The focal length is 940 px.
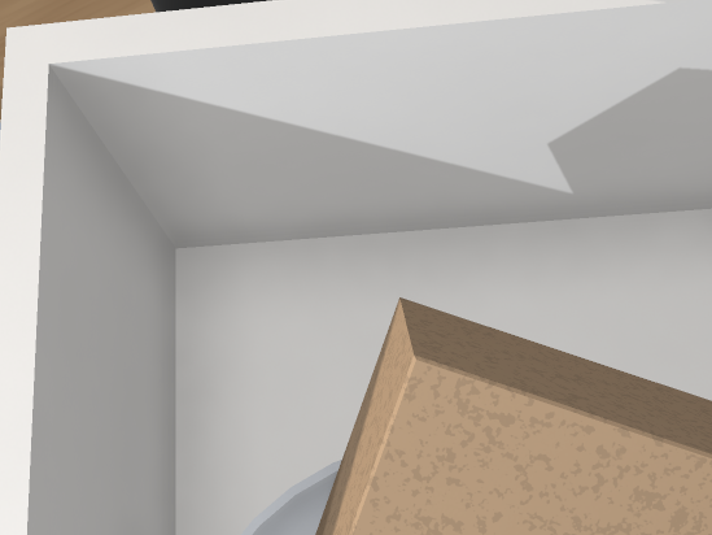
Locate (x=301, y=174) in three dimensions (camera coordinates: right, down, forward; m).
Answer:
(-0.021, -0.036, 0.363)

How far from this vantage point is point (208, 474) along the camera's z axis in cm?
40.0

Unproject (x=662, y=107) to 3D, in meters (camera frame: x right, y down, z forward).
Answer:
(0.103, -0.054, 0.330)

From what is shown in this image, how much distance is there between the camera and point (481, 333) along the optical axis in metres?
0.279

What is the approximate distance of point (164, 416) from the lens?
38.7 centimetres

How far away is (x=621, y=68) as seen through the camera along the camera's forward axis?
11.92 inches

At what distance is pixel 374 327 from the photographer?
417mm

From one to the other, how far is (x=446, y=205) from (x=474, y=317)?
0.168 ft

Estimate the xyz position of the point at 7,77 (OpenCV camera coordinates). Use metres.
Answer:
(-0.104, -0.057, 0.274)

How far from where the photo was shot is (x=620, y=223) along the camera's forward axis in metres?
0.427

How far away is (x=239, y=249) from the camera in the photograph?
1.415 ft

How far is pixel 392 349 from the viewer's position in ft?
0.874

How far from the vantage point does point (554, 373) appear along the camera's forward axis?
25.7cm
